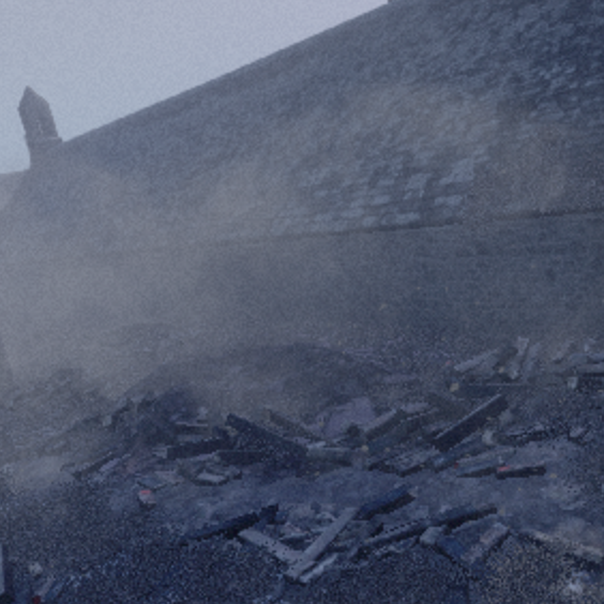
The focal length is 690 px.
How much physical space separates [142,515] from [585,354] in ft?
25.8

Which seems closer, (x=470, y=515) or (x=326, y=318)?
(x=470, y=515)

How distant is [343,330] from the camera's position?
57.8 ft

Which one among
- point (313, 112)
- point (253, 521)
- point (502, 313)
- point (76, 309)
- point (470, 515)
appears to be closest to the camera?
point (470, 515)

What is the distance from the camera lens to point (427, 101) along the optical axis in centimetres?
1792

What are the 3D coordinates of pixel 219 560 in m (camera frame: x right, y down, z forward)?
(-0.98, 3.15, 8.41)

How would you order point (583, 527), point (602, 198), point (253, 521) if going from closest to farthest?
point (583, 527)
point (253, 521)
point (602, 198)

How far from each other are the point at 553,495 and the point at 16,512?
8256 mm

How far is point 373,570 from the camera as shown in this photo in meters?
7.20

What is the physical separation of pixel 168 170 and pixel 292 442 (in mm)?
20296

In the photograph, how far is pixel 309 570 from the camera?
8011 millimetres

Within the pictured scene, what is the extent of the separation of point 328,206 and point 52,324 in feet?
54.6

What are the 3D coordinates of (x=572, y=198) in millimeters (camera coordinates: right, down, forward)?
(5090, -1941, 12513)

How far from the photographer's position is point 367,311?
1816cm

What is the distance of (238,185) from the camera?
76.8ft

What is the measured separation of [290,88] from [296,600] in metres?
20.5

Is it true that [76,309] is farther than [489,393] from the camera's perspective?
Yes

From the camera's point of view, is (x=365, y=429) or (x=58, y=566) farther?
(x=365, y=429)

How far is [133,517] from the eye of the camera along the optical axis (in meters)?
10.1

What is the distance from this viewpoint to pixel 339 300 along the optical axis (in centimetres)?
1889

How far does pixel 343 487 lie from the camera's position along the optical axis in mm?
10040

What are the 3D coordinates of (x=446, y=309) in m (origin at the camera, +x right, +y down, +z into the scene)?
(3.47, 0.18, 16.03)

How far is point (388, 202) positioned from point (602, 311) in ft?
19.6
